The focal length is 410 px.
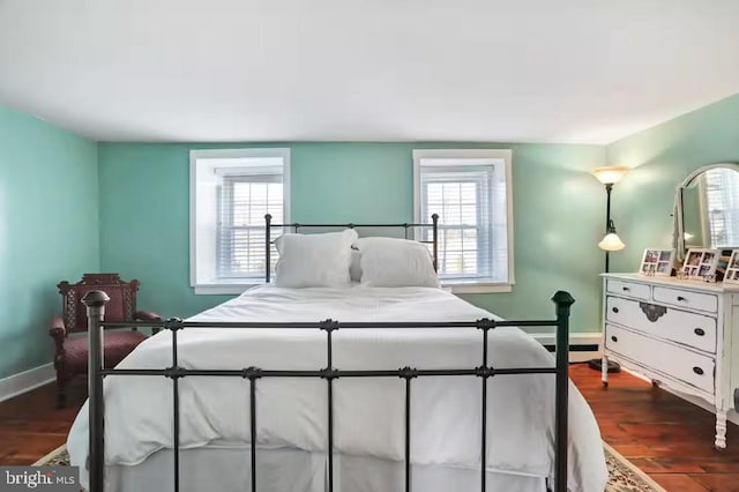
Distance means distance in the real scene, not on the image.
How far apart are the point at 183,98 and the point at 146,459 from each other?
2151 mm

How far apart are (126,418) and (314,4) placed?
5.67 ft

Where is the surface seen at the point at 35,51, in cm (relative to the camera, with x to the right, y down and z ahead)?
(-168, -98, 203)

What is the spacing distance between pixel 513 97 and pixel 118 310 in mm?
3379

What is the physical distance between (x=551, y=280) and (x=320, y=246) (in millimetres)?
2327

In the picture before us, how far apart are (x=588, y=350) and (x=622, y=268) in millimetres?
846

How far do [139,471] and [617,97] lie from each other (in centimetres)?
330

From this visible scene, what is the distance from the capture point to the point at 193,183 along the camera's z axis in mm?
3803

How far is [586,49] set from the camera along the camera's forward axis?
6.65ft

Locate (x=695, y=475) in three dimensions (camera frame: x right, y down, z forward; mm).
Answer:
(1571, 1104, 1953)

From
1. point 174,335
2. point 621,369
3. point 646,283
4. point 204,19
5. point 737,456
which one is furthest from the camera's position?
point 621,369

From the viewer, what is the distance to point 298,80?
2.40 metres

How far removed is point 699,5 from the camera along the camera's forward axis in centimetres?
167

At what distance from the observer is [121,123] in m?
3.21

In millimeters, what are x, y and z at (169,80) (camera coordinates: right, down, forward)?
(-1170, -968, 2369)

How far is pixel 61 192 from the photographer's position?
3.41 m

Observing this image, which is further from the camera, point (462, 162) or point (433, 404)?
point (462, 162)

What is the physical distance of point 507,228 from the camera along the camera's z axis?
388 centimetres

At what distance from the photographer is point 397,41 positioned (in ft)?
6.37

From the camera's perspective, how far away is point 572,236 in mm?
3945

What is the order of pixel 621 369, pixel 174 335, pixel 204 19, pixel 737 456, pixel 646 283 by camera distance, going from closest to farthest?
pixel 174 335 < pixel 204 19 < pixel 737 456 < pixel 646 283 < pixel 621 369

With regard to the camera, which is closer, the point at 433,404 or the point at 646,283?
the point at 433,404
